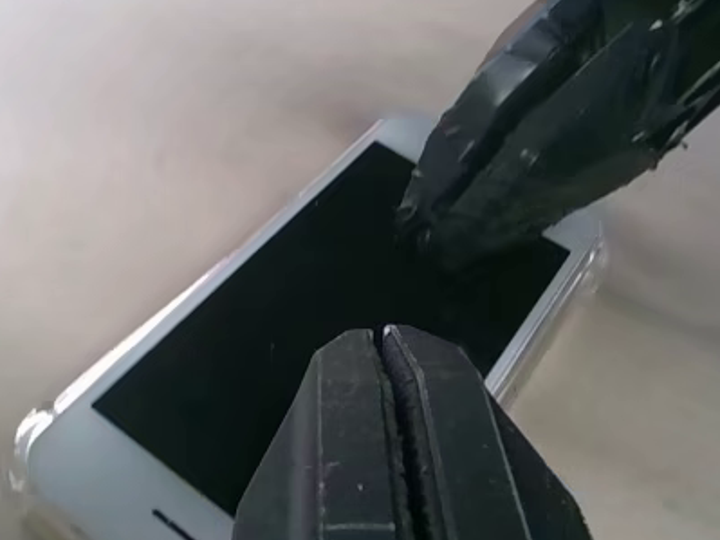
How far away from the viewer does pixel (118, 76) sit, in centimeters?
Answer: Around 17.8cm.
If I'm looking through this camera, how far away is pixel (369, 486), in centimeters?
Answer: Pixel (369, 486) sits about 6.1cm away.
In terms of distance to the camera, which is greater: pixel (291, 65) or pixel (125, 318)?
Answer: That's pixel (291, 65).
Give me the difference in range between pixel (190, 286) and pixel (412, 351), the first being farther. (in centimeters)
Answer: 5.8cm farther.
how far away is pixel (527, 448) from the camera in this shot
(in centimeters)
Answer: The camera is 6.8cm from pixel (527, 448).
